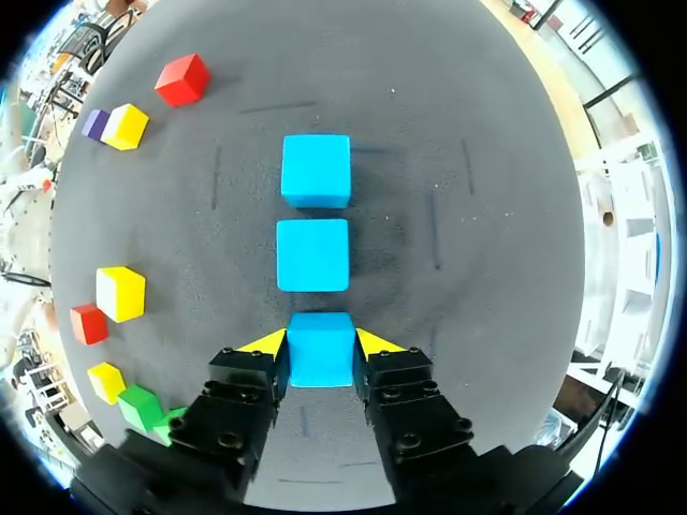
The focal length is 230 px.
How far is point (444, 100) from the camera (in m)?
0.123
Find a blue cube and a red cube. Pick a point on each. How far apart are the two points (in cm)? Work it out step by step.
Blue cube: pixel (316, 165), depth: about 9.5 cm
Red cube: pixel (177, 83), depth: about 9.9 cm
Offset across the image: about 12.8 cm
Depth offset = 9.9 - 9.5 = 0.4 cm
Total distance = sqrt(offset across the image^2 + depth offset^2) = sqrt(12.8^2 + 0.4^2) = 12.8 cm
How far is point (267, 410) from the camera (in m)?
0.061
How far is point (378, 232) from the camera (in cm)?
12.3
